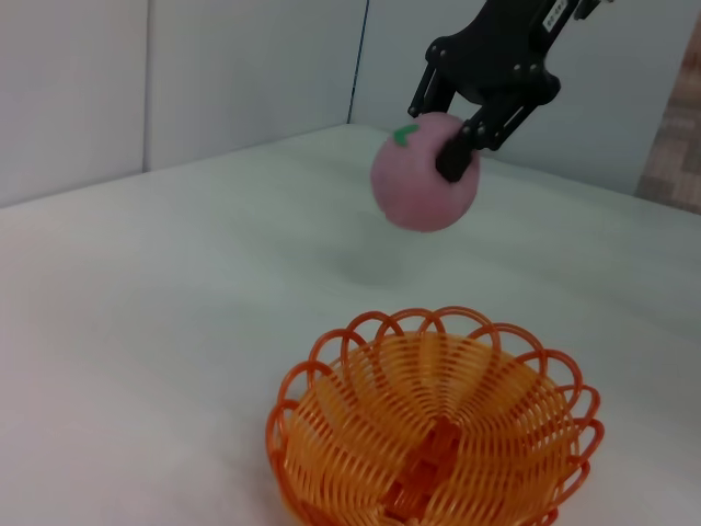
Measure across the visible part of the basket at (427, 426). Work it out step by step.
True size ≈ 14.0 cm
Opposite edges: (269, 416), (593, 416)
Size in the image = 593 − 269 = 324 px
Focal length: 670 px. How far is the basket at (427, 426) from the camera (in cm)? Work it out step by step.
Distance from the camera = focal length × true size ÷ size in the image = 670 × 14.0 ÷ 324 = 29.0 cm
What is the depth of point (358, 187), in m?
0.66
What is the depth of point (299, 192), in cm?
61.8
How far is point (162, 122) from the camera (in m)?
0.59
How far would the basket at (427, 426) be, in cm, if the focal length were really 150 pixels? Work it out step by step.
Distance from the camera = focal length × true size ÷ size in the image = 150 × 14.0 ÷ 324 = 6.5 cm
